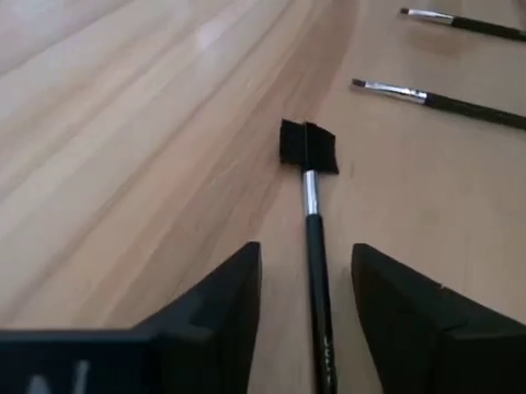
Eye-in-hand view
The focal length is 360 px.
Input: tool tip to the slender dark makeup brush at column 315, row 252, distance please
[centimeters]
Output: 0.5cm.
